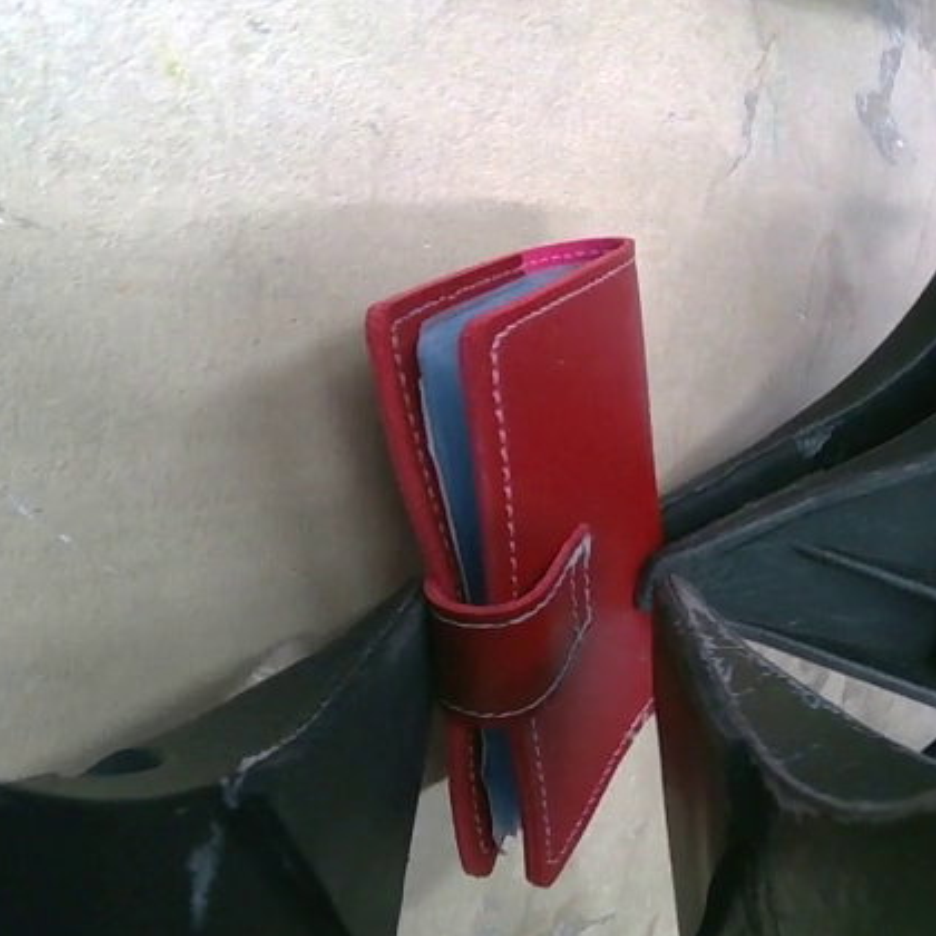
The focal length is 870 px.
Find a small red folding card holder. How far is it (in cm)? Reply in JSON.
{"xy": [540, 500], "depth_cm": 14.2}
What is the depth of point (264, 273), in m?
0.142
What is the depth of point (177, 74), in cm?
13.0
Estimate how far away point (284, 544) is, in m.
0.147
